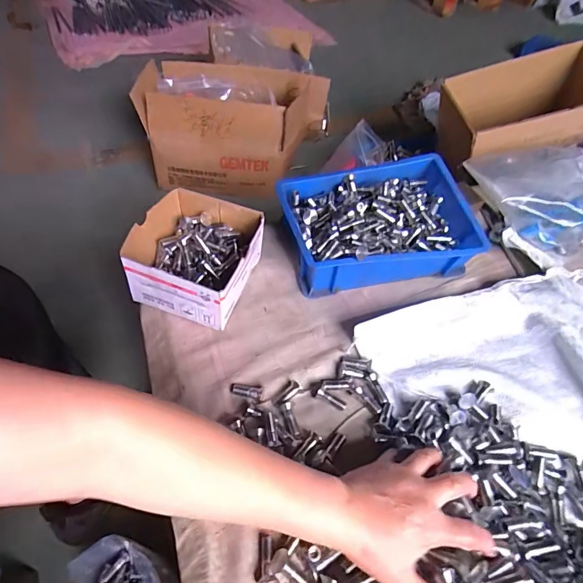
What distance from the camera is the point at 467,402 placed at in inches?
18.11

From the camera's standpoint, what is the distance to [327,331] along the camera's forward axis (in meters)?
0.53

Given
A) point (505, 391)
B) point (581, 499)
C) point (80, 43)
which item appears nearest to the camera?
point (581, 499)

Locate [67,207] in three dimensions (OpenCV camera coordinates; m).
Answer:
(-0.835, -0.314, 1.487)

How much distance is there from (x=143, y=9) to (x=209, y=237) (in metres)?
2.25

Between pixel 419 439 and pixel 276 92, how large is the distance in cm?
106.5

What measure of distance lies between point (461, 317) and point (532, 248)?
7.94 inches

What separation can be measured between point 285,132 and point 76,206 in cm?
88.6

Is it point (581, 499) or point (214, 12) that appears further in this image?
point (214, 12)

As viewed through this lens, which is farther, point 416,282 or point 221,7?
point 221,7

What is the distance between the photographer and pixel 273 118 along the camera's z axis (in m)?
0.99

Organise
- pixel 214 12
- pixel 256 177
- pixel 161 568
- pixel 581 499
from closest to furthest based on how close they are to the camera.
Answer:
pixel 581 499, pixel 161 568, pixel 256 177, pixel 214 12

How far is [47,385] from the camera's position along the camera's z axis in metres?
0.23

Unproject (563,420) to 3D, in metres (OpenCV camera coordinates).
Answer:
(0.308, 0.146, 0.474)

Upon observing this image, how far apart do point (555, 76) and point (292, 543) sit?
44.48 inches

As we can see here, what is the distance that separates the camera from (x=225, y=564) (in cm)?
36.2

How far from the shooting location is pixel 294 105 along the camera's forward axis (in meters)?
1.02

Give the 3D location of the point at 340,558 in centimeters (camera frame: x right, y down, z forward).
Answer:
(4.4, 23.9, 37.2)

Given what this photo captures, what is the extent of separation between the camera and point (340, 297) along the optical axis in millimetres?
565

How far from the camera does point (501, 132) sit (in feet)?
2.74

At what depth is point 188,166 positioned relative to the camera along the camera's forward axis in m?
1.09

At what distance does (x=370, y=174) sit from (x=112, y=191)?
1.03m

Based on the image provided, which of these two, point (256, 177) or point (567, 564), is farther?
point (256, 177)
